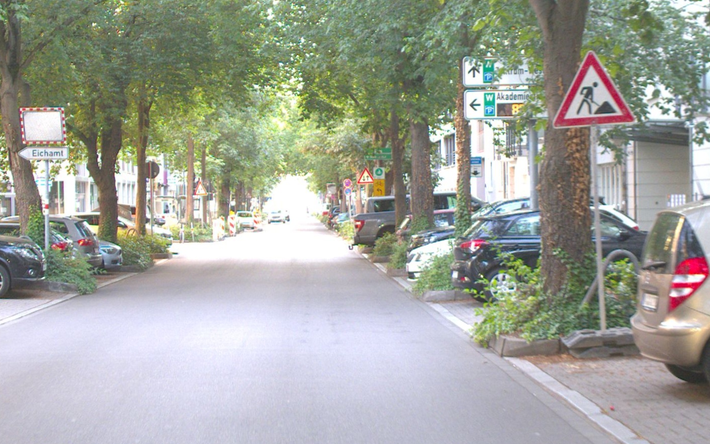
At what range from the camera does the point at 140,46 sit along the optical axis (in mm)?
44889

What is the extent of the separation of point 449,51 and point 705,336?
21.0 m

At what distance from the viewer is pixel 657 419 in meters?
12.9

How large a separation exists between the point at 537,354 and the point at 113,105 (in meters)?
32.6

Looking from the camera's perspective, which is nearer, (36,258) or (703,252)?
(703,252)

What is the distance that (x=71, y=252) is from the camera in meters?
34.9

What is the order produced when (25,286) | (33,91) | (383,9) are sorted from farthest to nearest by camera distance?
1. (33,91)
2. (25,286)
3. (383,9)

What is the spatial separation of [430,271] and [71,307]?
291 inches

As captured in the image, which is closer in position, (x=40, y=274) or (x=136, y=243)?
(x=40, y=274)

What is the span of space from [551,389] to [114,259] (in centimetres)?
2875

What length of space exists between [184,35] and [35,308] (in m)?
14.9

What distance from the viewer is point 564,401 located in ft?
47.0

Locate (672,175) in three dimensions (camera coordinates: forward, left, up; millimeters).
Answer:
(45179, -8268, 1205)

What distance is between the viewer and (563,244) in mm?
18247

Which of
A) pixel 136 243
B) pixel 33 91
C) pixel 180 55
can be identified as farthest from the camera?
pixel 136 243

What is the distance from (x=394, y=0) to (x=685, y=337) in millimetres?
18591

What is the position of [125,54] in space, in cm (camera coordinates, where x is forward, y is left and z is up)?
(4347, 578, 419)

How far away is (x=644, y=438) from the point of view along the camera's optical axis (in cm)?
1171

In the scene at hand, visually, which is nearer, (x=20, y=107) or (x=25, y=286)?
(x=25, y=286)

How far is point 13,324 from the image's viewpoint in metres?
25.3

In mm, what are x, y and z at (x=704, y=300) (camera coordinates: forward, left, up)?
(13122, -2641, -590)

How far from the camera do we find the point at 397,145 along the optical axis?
61.4 metres

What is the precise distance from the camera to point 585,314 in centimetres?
1798
